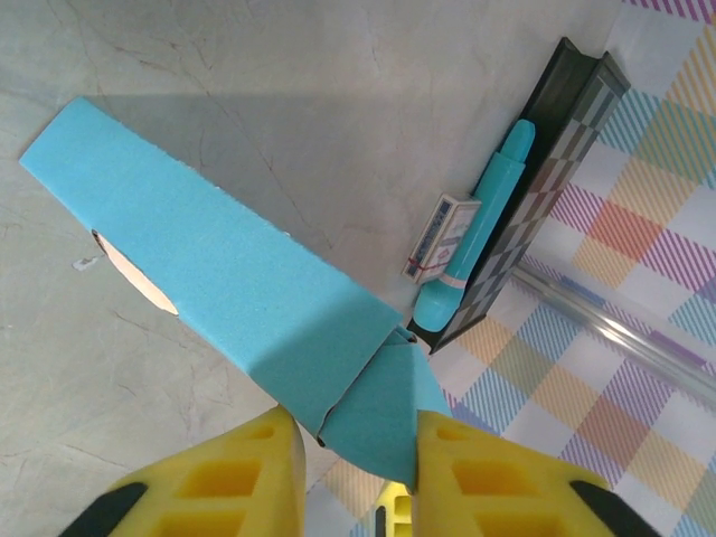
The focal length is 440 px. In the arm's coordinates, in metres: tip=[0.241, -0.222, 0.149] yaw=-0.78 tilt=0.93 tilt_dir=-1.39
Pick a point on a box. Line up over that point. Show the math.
Box: at (224, 291)
Going straight down, the gripper lands at: (61, 165)
Gap right in the image: about 0.000 m
Gap up in the image: about 0.017 m, ignoring height (the point only appears below the landing spot because of the viewpoint)
Image right, in the arm's axes = (cos(yaw), sin(yaw)) = (cos(-0.78), sin(-0.78)) = (0.711, -0.703)
Image up, in the arm's axes = (-sin(yaw), cos(yaw)) = (0.703, 0.711)
Move = gap right * image right + gap up * image up = 0.000 * (0.711, -0.703) + 0.017 * (0.703, 0.711) = (0.012, 0.012) m
New position = tip + move = (0.241, -0.222) + (0.012, 0.012) = (0.253, -0.210) m
Length of the move = sqrt(0.012^2 + 0.012^2) = 0.017 m
Lined up before moving (within 0.02 m)? 0.017 < 0.02, so yes
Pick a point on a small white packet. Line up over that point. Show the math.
Small white packet: at (439, 237)
Going straight down, the gripper lands at: (61, 165)
Gap right in the image: about 0.227 m
Gap up in the image: about -0.209 m
Image right, in the arm's axes = (cos(yaw), sin(yaw)) = (cos(-0.78), sin(-0.78)) = (0.711, -0.703)
Image up, in the arm's axes = (-sin(yaw), cos(yaw)) = (0.703, 0.711)
Move = gap right * image right + gap up * image up = 0.227 * (0.711, -0.703) + (-0.209) * (0.703, 0.711) = (0.014, -0.308) m
New position = tip + move = (0.241, -0.222) + (0.014, -0.308) = (0.255, -0.530) m
Length of the move = sqrt(0.014^2 + (-0.308)^2) = 0.308 m
Lined up before moving (within 0.02 m)? 0.308 >= 0.02, so no
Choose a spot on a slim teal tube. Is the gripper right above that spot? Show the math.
Slim teal tube: at (492, 213)
Going straight down, the gripper lands at: (61, 165)
Gap right in the image: about 0.300 m
Gap up in the image: about -0.224 m
Image right, in the arm's axes = (cos(yaw), sin(yaw)) = (cos(-0.78), sin(-0.78)) = (0.711, -0.703)
Image up, in the arm's axes = (-sin(yaw), cos(yaw)) = (0.703, 0.711)
Move = gap right * image right + gap up * image up = 0.300 * (0.711, -0.703) + (-0.224) * (0.703, 0.711) = (0.056, -0.370) m
New position = tip + move = (0.241, -0.222) + (0.056, -0.370) = (0.297, -0.592) m
Length of the move = sqrt(0.056^2 + (-0.370)^2) = 0.374 m
Lined up (within 0.02 m)? 0.374 >= 0.02, so no
